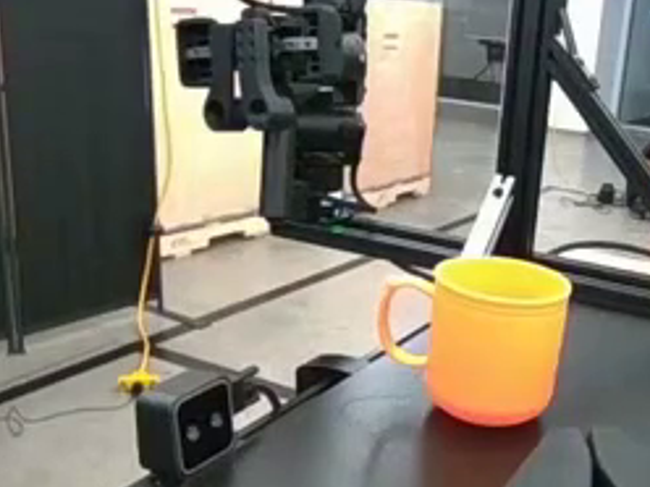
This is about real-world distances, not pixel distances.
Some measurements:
Calculate the distance from the spot at (56, 35) to the spot at (315, 365).
Answer:
~2.25 m
For this image, determine the depth of the spot at (255, 475).
Answer:
~0.47 m
What's the range from the camera to the spot at (145, 291)?
Answer:
~3.05 m
From the camera's point of view, which is nearer: the spot at (315, 365) or the spot at (72, 236)?
Answer:
the spot at (315, 365)
